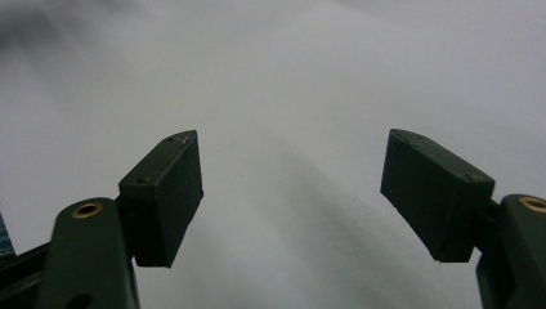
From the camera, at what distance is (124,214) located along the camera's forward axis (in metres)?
0.071

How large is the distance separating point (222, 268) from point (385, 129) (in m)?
0.120

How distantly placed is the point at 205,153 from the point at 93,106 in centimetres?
11.7

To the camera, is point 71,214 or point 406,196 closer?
point 71,214

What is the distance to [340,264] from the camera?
13.2 centimetres

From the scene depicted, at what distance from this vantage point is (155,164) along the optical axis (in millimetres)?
78

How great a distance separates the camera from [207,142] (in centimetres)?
18.5

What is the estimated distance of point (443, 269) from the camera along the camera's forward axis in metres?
0.123

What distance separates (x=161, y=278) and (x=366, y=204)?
113 millimetres

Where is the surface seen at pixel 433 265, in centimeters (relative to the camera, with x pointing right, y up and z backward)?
(7.2, -5.0, -12.5)

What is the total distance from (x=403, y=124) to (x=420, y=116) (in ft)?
0.037

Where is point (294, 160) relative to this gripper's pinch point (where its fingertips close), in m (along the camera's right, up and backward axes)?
(0.004, 0.003, -0.054)

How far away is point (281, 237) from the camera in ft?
0.473

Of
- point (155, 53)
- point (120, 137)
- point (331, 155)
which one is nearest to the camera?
point (331, 155)

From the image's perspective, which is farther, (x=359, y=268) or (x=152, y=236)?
(x=359, y=268)

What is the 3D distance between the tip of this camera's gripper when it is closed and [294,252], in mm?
50

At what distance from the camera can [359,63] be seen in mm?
196

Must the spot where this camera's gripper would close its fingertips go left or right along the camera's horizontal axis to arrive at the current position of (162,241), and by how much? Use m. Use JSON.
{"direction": "left", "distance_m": 0.038}

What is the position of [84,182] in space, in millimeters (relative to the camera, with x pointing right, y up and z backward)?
(-127, -19, -187)

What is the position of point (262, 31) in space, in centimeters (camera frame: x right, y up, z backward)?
(-0.9, 10.3, -23.3)

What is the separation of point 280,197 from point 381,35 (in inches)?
5.71

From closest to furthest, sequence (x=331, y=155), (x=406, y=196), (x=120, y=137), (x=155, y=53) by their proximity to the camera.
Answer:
(x=406, y=196) → (x=331, y=155) → (x=120, y=137) → (x=155, y=53)

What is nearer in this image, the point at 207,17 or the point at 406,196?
the point at 406,196

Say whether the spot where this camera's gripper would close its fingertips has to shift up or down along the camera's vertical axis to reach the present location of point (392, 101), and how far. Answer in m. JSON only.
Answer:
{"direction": "up", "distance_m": 0.040}

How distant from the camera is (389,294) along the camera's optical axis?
122 millimetres

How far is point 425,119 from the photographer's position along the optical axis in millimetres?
165

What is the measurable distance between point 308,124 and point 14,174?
214 millimetres
